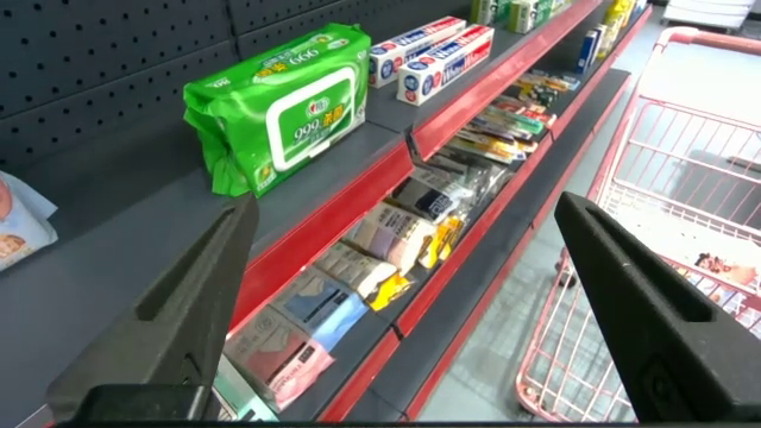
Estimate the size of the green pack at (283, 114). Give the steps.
Physical size ≈ 18.4 cm
Edge pixels: (202, 148), (367, 80)
Apparent size = sqrt((367 - 202)^2 + (148 - 80)^2) = 178 px
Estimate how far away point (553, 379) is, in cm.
117.9
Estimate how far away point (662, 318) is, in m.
0.081
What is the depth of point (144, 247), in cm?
33.8
